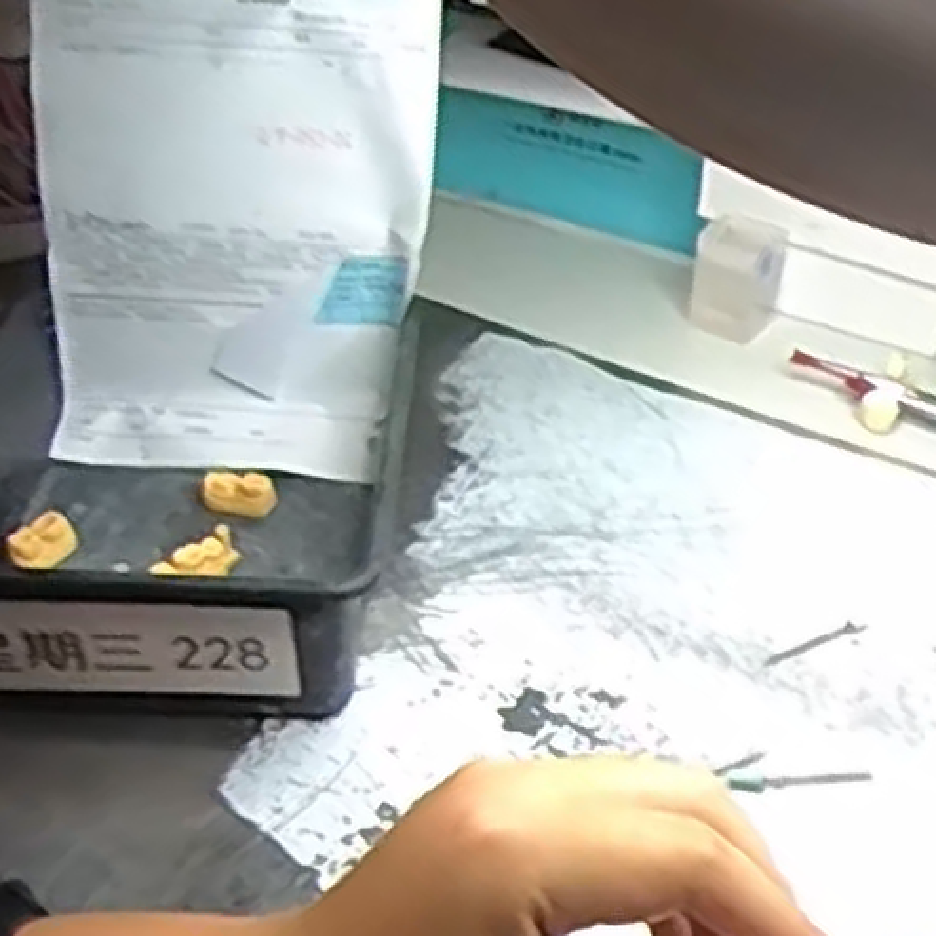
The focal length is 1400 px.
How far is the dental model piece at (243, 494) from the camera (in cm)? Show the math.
Endpoints: (198, 493), (277, 495)
Physical size ≈ 3.0 cm
Apparent size = √((277 - 198)² + (495 - 493)²) = 79 px
Depth = focal length · physical size / apparent size = 1400 · 3.0 / 79 = 53.2 cm
